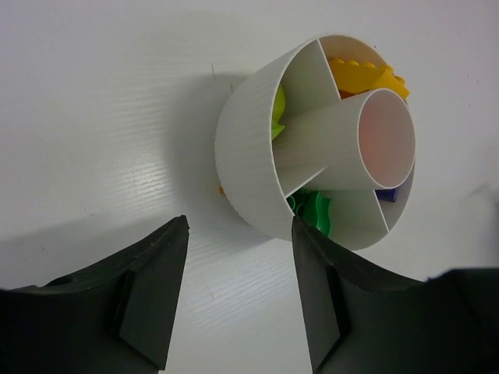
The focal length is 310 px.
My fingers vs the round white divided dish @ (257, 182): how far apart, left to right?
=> right 1.0 cm
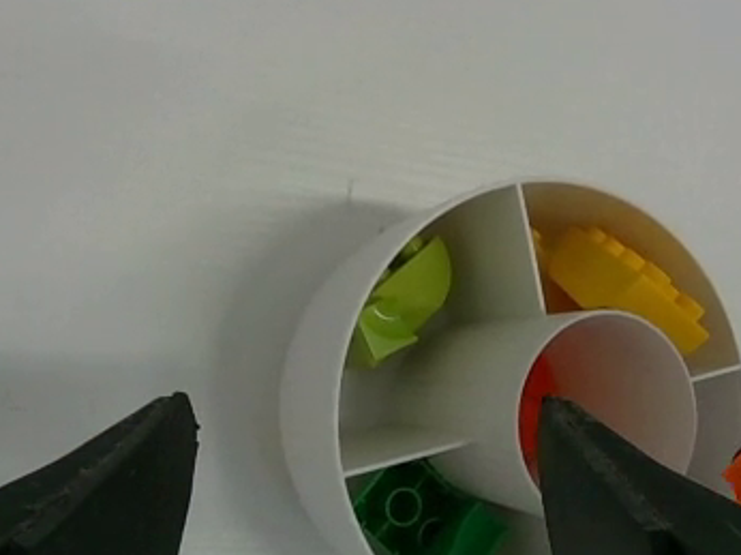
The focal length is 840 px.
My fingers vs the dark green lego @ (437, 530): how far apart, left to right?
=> right 2.0 cm
